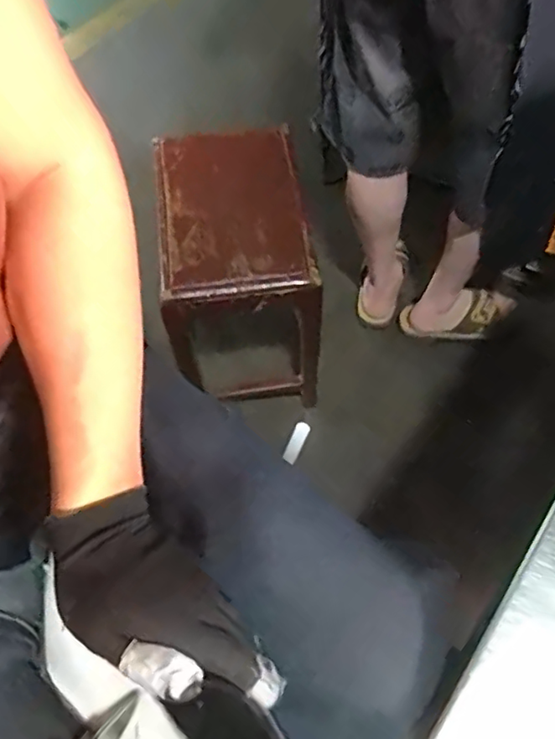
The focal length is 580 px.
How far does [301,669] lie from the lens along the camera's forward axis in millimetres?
349

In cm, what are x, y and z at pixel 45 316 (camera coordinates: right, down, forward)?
(-13.5, -2.9, 35.0)

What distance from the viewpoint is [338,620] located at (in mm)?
354

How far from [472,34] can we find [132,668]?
782 mm

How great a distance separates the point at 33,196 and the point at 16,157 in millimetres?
20

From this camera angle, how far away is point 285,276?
0.896 m

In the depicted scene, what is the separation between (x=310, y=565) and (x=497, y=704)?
0.451 ft

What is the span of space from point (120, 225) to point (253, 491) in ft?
0.641

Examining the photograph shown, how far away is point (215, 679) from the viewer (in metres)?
0.312

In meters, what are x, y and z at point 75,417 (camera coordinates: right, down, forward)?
(-0.118, 0.030, 0.340)

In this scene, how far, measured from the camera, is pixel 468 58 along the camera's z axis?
2.534 feet

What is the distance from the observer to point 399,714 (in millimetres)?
325

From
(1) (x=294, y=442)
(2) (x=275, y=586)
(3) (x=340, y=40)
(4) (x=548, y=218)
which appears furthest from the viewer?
(4) (x=548, y=218)

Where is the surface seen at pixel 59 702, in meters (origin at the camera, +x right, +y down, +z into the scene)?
(-0.140, 0.215, 0.351)

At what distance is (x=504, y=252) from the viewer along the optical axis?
1.335 m

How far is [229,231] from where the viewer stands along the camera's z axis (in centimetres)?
93.8

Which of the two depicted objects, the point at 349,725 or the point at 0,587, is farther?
the point at 0,587

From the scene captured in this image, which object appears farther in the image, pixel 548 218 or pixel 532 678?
pixel 548 218

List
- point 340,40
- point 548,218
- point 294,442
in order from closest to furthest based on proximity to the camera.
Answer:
point 294,442 < point 340,40 < point 548,218

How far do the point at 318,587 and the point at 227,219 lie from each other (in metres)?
0.708

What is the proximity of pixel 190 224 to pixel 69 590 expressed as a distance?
715mm

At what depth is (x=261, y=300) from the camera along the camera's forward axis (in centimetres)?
93.7

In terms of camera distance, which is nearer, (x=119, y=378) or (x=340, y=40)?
(x=119, y=378)
